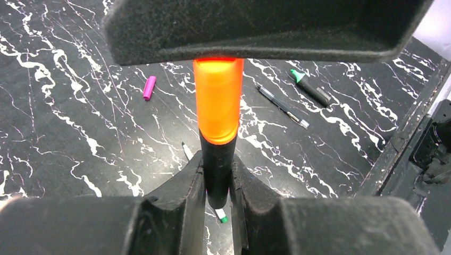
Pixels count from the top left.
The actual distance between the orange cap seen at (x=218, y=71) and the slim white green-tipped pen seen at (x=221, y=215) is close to 29 centimetres.
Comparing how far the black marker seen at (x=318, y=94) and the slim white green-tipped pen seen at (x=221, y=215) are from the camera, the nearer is the slim white green-tipped pen.
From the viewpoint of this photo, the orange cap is 7 centimetres away.
